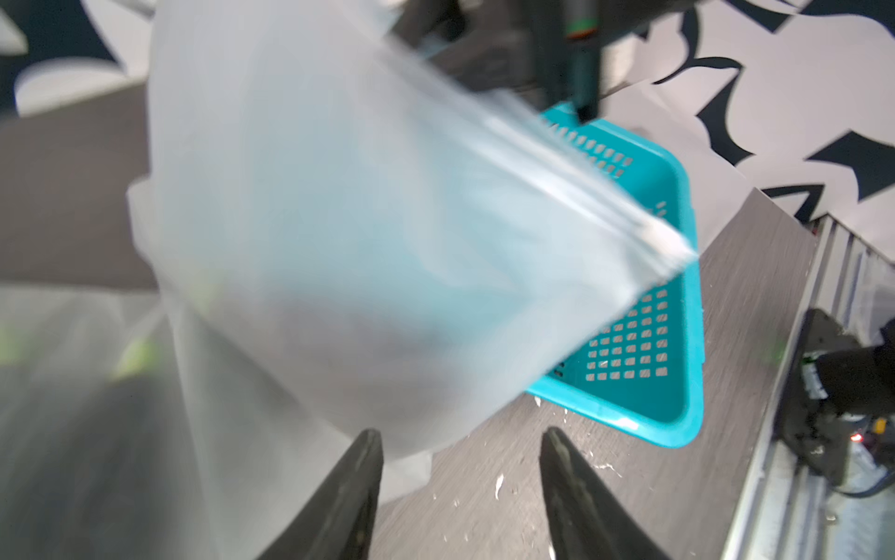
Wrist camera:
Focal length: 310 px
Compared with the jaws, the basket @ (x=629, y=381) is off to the right.
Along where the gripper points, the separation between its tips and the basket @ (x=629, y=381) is one hundred twenty-four millimetres.
